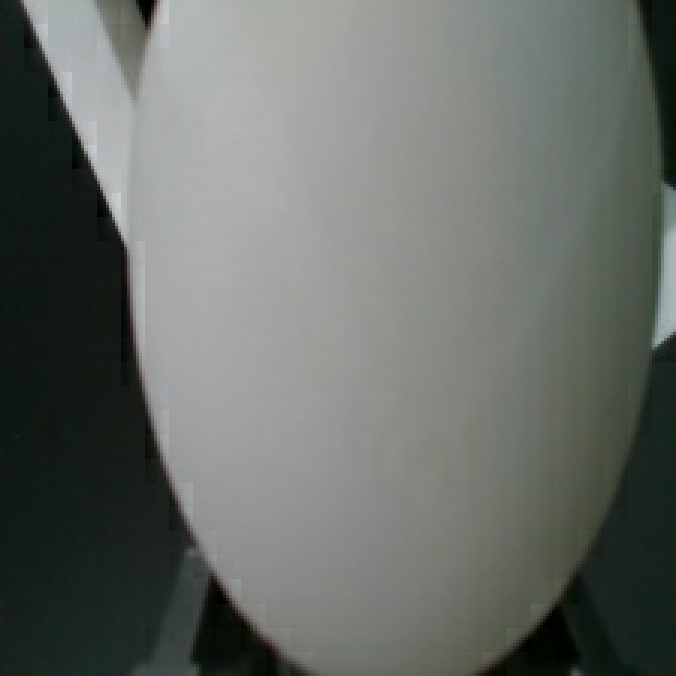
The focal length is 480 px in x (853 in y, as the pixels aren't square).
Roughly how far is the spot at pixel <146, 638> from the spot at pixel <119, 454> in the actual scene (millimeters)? About 59mm, straight-line.
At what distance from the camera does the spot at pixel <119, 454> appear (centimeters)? 21.9cm from the camera.
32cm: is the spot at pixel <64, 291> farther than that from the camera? No.
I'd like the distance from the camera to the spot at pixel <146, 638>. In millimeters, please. About 240mm from the camera.
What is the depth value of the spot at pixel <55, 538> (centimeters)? Maybe 23.0cm.
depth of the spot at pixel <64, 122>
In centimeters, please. Maybe 18.9cm.
